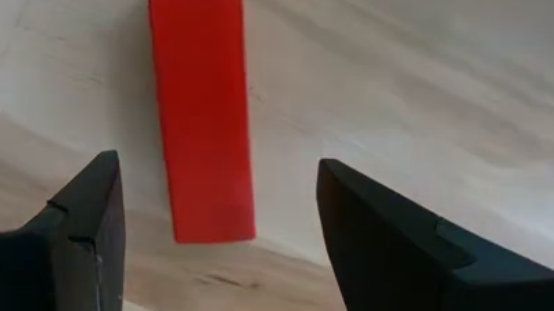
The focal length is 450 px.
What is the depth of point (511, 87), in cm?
14.2
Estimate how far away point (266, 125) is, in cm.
14.4
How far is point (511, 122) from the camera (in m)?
0.145
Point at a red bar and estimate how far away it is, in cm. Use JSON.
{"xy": [194, 8], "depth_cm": 11.3}
